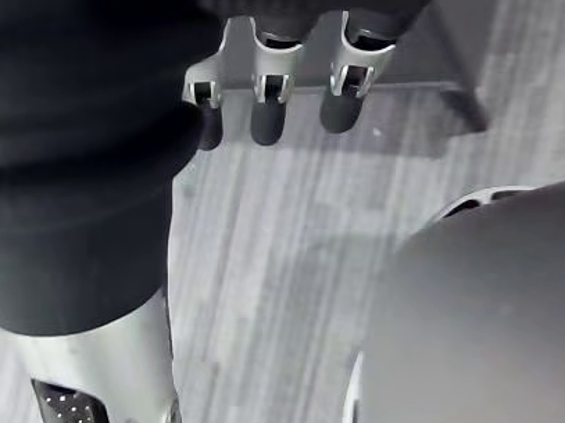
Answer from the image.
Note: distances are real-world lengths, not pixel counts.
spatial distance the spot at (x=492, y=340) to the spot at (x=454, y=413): 0.020 m.
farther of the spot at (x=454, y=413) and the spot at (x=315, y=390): The spot at (x=315, y=390).
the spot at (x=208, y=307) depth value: 0.773 m.
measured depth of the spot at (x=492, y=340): 0.105 m.
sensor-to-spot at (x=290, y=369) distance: 0.708 m.
